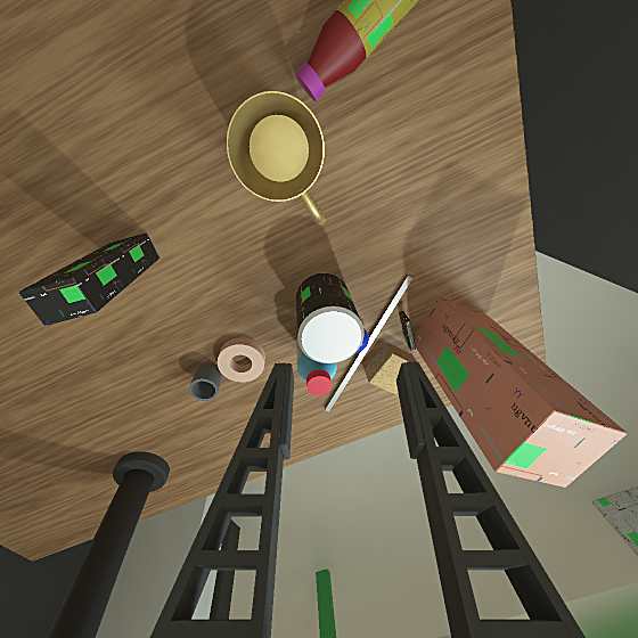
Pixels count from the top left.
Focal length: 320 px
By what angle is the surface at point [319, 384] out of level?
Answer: 0 degrees.
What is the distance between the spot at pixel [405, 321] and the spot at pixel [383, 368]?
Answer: 80 millimeters.
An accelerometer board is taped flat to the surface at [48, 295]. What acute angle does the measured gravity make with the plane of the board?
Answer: 90 degrees.
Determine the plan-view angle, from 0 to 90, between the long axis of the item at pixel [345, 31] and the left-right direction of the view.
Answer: 43 degrees.
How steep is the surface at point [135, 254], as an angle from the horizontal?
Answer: 90 degrees.
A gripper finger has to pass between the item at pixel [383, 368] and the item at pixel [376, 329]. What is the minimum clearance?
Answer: 17 millimeters.
